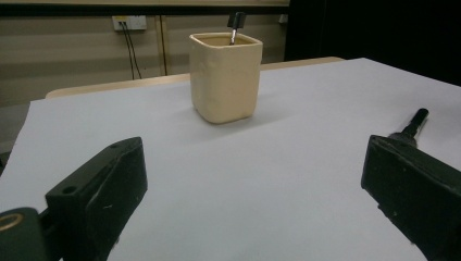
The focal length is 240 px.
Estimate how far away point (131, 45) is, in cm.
134.2
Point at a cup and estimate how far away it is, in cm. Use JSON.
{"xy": [224, 64], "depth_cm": 28.4}
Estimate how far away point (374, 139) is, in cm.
7.9
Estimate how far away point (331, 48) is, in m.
1.437
